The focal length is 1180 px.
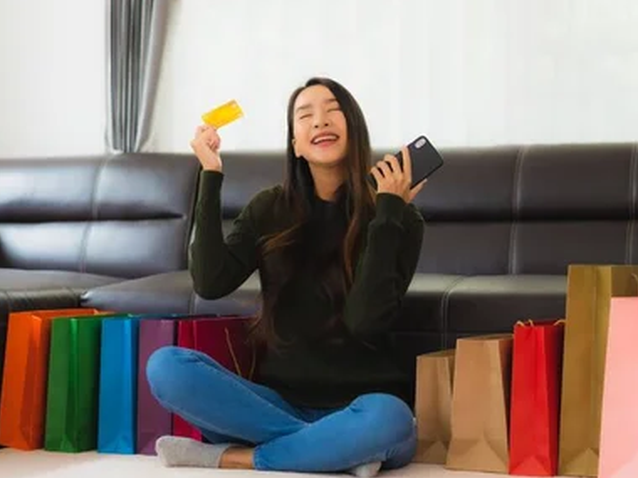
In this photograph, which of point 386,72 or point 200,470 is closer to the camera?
point 200,470

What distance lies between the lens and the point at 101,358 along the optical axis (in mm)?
2822

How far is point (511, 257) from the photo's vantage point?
3.28 m

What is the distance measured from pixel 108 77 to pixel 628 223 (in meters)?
2.00

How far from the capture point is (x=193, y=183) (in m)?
3.69

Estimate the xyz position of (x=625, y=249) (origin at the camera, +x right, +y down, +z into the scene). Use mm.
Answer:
(830, 27, 3173)

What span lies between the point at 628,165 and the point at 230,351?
1.25 metres

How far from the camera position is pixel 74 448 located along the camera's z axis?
278cm

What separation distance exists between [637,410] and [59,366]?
134cm

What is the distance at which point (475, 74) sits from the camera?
383cm

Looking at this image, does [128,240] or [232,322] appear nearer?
[232,322]

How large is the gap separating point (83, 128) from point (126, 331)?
5.92ft

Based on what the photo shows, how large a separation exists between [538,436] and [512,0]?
181 centimetres

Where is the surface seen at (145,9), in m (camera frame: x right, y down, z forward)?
(-0.62, -0.82, 4.23)

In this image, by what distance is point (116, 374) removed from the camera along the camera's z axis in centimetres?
280

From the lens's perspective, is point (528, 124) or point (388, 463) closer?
point (388, 463)

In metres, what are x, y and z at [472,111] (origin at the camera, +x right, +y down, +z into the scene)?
(0.50, -0.42, 3.83)

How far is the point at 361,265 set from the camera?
8.21 ft

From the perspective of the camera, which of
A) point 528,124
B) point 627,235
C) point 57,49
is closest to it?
point 627,235

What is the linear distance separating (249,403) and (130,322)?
46cm

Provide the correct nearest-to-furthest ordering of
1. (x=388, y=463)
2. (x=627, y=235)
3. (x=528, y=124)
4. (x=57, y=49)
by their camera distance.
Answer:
(x=388, y=463)
(x=627, y=235)
(x=528, y=124)
(x=57, y=49)

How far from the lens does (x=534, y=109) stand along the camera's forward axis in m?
3.75

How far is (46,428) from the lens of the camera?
2.83 meters
